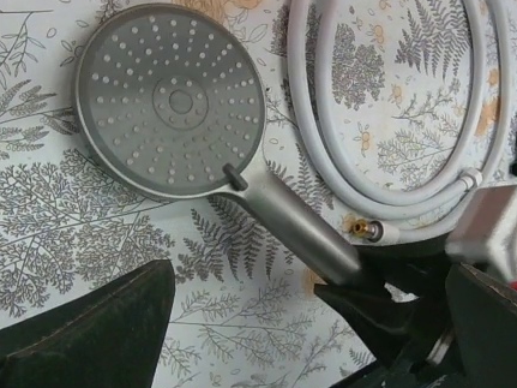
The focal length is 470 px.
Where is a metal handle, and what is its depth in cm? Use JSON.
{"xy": [266, 198], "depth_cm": 30.6}
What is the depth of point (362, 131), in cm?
43.0
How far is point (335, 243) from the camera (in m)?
0.323
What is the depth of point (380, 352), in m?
0.322
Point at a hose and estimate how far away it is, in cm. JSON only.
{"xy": [380, 204], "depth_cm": 44.5}
